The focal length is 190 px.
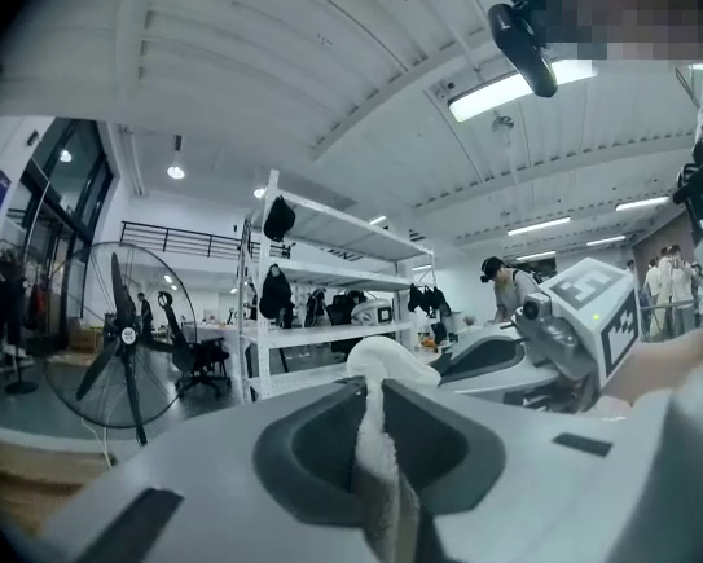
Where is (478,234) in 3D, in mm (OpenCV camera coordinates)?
(2960, -1127, 3986)

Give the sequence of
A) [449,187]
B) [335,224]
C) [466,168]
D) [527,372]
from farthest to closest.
[449,187]
[466,168]
[335,224]
[527,372]

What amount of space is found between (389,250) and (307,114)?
1613mm

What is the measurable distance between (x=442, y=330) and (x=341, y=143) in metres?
2.260

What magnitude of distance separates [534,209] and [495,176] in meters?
1.547

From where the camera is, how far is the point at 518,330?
0.148 m

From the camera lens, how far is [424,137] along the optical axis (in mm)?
1709

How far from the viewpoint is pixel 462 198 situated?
2.515 metres

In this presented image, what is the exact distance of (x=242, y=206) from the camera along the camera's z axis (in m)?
6.504

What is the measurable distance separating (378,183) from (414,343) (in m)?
2.284

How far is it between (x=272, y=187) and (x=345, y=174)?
143.8cm

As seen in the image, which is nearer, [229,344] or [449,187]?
[229,344]

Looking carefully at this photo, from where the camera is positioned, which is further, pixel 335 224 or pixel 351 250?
pixel 351 250

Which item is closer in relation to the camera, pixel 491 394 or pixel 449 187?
pixel 491 394

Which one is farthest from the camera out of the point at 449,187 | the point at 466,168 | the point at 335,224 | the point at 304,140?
the point at 449,187

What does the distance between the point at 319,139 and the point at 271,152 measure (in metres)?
0.506

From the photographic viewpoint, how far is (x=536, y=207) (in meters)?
2.613

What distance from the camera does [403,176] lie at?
2.395 m

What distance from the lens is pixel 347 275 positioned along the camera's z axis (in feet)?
4.373

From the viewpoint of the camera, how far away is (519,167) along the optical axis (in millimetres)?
1848

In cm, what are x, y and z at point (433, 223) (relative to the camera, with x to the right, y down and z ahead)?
(158.6, -116.3, 356.2)

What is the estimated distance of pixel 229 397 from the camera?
1660mm

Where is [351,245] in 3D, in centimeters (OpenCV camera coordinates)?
(-0.3, -37.9, 202.2)
